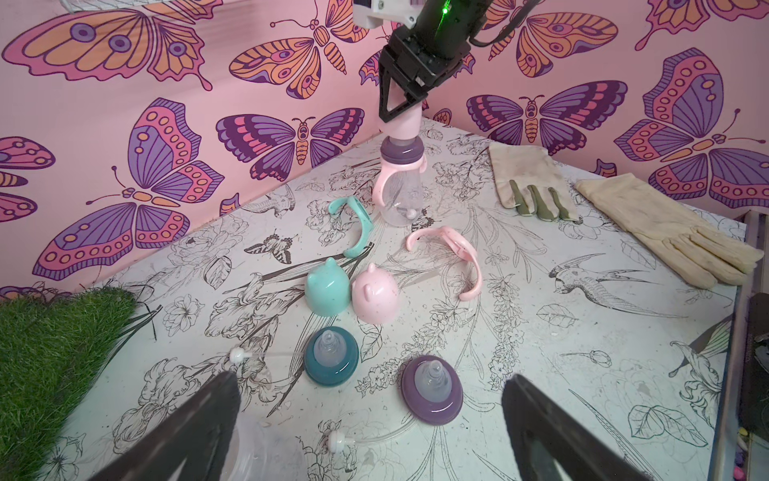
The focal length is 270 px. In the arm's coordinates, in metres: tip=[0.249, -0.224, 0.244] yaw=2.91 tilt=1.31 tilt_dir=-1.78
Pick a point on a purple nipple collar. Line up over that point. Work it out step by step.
Purple nipple collar: at (432, 389)
Where the gripper would land: below the picture
Offset right in the picture ≈ 0.050 m
Offset up in the picture ≈ 0.074 m
Picture right, in the arm's axes = (cos(yaw), sin(yaw)) = (cos(2.91), sin(2.91)) = (-0.973, 0.230)
Picture up, in the arm's axes = (-sin(yaw), cos(yaw)) = (-0.230, -0.973)
Move = offset right * picture right + offset up * picture up = 0.050 * (-0.973, 0.230) + 0.074 * (-0.230, -0.973) = (-0.066, -0.061) m
Target = tip + move = (0.249, -0.224) + (-0.066, -0.061) = (0.183, -0.285) m
Distance to move = sqrt((-0.066)^2 + (-0.061)^2) = 0.090 m
Already lined up (within 0.02 m)? 0.090 >= 0.02, so no
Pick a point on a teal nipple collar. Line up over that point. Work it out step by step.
Teal nipple collar: at (330, 353)
Where the gripper would land: below the picture
Offset right in the picture ≈ -0.062 m
Offset up in the picture ≈ 0.112 m
Picture right, in the arm's axes = (cos(yaw), sin(yaw)) = (cos(2.91), sin(2.91)) = (-0.973, 0.230)
Picture up, in the arm's axes = (-sin(yaw), cos(yaw)) = (-0.230, -0.973)
Move = offset right * picture right + offset up * picture up = -0.062 * (-0.973, 0.230) + 0.112 * (-0.230, -0.973) = (0.035, -0.123) m
Target = tip + move = (0.249, -0.224) + (0.035, -0.123) = (0.284, -0.347) m
Distance to move = sqrt(0.035^2 + (-0.123)^2) = 0.128 m
Already lined up (within 0.02 m)? 0.128 >= 0.02, so no
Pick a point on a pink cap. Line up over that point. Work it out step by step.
Pink cap: at (374, 297)
Where the gripper would land: below the picture
Offset right in the picture ≈ -0.009 m
Offset up in the picture ≈ 0.174 m
Picture right, in the arm's axes = (cos(yaw), sin(yaw)) = (cos(2.91), sin(2.91)) = (-0.973, 0.230)
Picture up, in the arm's axes = (-sin(yaw), cos(yaw)) = (-0.230, -0.973)
Move = offset right * picture right + offset up * picture up = -0.009 * (-0.973, 0.230) + 0.174 * (-0.230, -0.973) = (-0.031, -0.171) m
Target = tip + move = (0.249, -0.224) + (-0.031, -0.171) = (0.218, -0.395) m
Distance to move = sqrt((-0.031)^2 + (-0.171)^2) = 0.174 m
Already lined up (within 0.02 m)? 0.174 >= 0.02, so no
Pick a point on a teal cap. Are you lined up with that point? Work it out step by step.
Teal cap: at (327, 290)
Where the gripper would land: below the picture
Offset right in the picture ≈ -0.073 m
Offset up in the picture ≈ 0.186 m
Picture right, in the arm's axes = (cos(yaw), sin(yaw)) = (cos(2.91), sin(2.91)) = (-0.973, 0.230)
Picture up, in the arm's axes = (-sin(yaw), cos(yaw)) = (-0.230, -0.973)
Move = offset right * picture right + offset up * picture up = -0.073 * (-0.973, 0.230) + 0.186 * (-0.230, -0.973) = (0.028, -0.198) m
Target = tip + move = (0.249, -0.224) + (0.028, -0.198) = (0.277, -0.422) m
Distance to move = sqrt(0.028^2 + (-0.198)^2) = 0.200 m
Lined up (within 0.02 m)? 0.200 >= 0.02, so no
